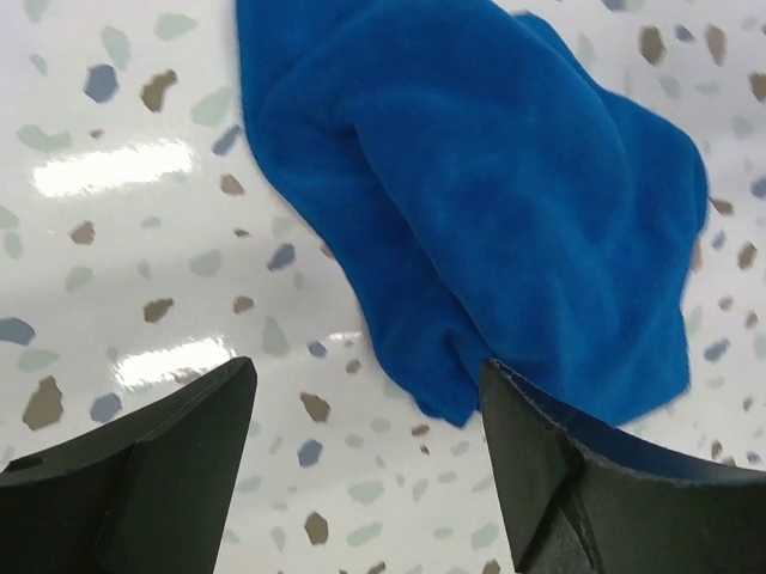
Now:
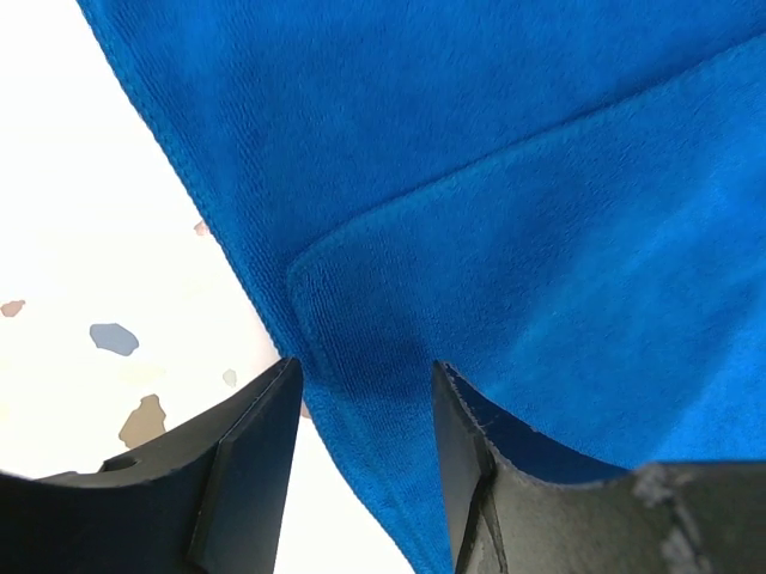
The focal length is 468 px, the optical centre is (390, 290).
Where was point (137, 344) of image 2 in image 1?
[33, 334]
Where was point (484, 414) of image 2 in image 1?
on the gripper
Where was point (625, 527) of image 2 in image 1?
on the gripper
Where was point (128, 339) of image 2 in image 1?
[26, 329]
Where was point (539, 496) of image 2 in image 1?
on the gripper
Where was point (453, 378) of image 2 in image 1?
on the gripper
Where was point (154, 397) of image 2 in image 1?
[51, 379]
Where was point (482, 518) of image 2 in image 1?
on the gripper
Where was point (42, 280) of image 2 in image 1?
out of view
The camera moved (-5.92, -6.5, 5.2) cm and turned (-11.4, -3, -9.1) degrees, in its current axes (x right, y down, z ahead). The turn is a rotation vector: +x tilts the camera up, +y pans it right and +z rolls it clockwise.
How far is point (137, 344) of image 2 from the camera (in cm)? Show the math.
In image 1: (33, 334)
Lens distortion: small
Corrected for the turn = (33, 334) rotated by (11.4, 3, 9.1) degrees = (71, 187)
Shift in y = 187 - 344 = -157 px
Pixels from centre = 187 - 290 = -103 px
Depth = (focal length × move down - pixels from centre × move ahead) / shift = (468 × (-6.5) - (-103) × 5.2) / (-157) = (-3042 - (-535.6)) / (-157) = -2506.4 / (-157) = 16.0 cm
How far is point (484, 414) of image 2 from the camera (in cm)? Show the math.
In image 1: it moves with the camera, so can't triangulate
Depth ≈ 9.7 cm
